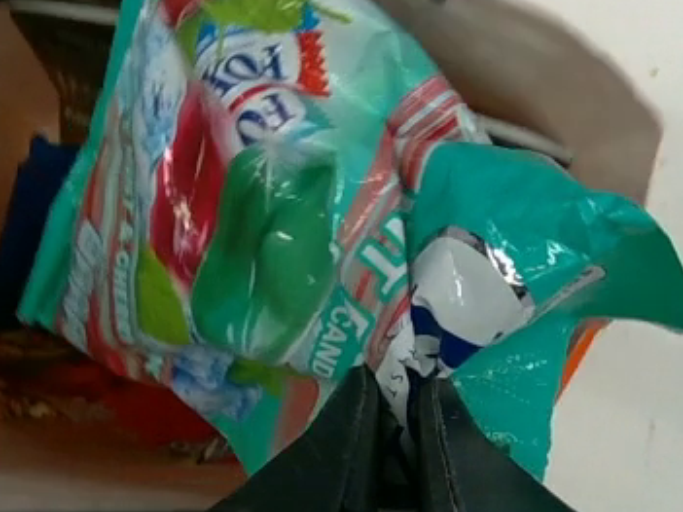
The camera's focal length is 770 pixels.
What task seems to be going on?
A gripper seems to be picking up or placing a bag over a box of packets.

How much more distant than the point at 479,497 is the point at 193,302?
7.2 centimeters

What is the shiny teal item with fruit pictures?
A bag of candy

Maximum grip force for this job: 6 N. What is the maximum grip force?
The maximum grip force is 6 N.

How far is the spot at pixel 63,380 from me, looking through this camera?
26.2 centimeters

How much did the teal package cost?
I can't tell its price from the photo.

